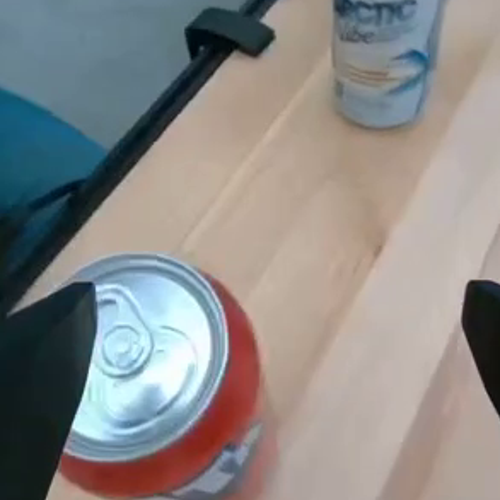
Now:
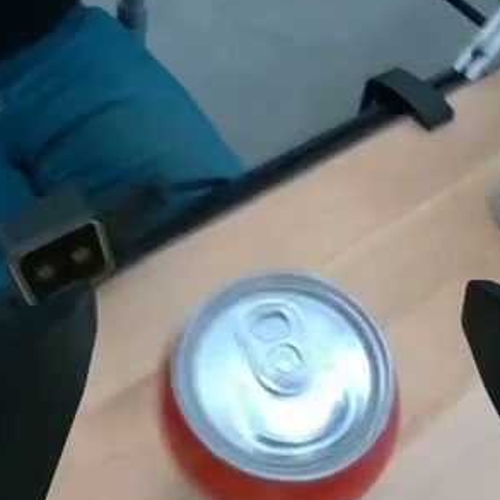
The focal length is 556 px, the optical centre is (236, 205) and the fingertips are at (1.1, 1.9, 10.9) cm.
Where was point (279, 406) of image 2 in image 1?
[127, 387]
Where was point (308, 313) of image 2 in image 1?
[135, 288]
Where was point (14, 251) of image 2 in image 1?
out of view
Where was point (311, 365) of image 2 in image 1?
[148, 335]
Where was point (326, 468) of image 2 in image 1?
[189, 421]
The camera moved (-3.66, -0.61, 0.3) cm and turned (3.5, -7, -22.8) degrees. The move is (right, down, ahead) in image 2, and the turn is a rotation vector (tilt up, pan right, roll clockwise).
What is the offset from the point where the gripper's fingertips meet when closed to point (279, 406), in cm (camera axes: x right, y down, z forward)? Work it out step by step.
Match in image 1: (127, 387)
Lens distortion: small
Without the rotation = (127, 387) rotated by (-3.5, 7, 22.8) degrees = (125, 376)
Shift in x = 125 - 279 = -154 px
Pixels from centre = 125 - 236 = -111 px
Depth = (focal length * move right - pixels from centre * move ahead) / shift = (556 * (-3.66) - (-111) * 0.3) / (-154) = (-2034.96 - (-33.3)) / (-154) = -2001.66 / (-154) = 13.0 cm
Right of the camera = (x - centre x) * depth / focal length = (279 - 236) * 13.0 / 556 = 1.0 cm
Down from the camera = (y - centre y) * depth / focal length = (406 - 205) * 13.0 / 556 = 4.7 cm
From the fingertips = (right, down, depth) - fingertips = (1.0, 4.7, 13.0) - (1.1, 1.9, 10.9) = (-0.1, 2.8, 2.1) cm
Between the fingers? no
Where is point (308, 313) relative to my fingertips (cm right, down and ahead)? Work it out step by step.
Match in image 1: (135, 288)
Lens distortion: small
Without the rotation = (135, 288) rotated by (-3.5, 7, 22.8) degrees = (171, 288)
Shift in x = 171 - 308 = -137 px
Pixels from centre = 171 - 236 = -65 px
Depth = (focal length * move right - pixels from centre * move ahead) / shift = (556 * (-3.66) - (-65) * 0.3) / (-137) = (-2034.96 - (-19.5)) / (-137) = -2015.46 / (-137) = 14.7 cm
Right of the camera = (x - centre x) * depth / focal length = (308 - 236) * 14.7 / 556 = 1.9 cm
Down from the camera = (y - centre y) * depth / focal length = (313 - 205) * 14.7 / 556 = 2.9 cm
From the fingertips = (right, down, depth) - fingertips = (1.9, 2.9, 14.7) - (1.1, 1.9, 10.9) = (0.8, 1.0, 3.8) cm
Between the fingers? no
